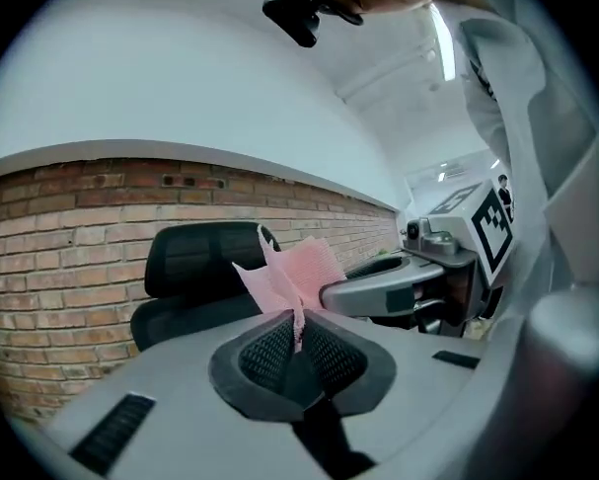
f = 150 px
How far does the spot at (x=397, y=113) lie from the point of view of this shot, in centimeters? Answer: The spot at (x=397, y=113) sits about 203.7 cm away.
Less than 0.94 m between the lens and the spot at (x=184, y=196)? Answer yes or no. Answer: Yes
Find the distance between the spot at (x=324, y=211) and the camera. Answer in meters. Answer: 0.980 m, roughly.
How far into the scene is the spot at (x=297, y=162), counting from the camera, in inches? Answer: The spot at (x=297, y=162) sits about 26.0 in away.
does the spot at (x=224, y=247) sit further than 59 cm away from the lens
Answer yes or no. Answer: No
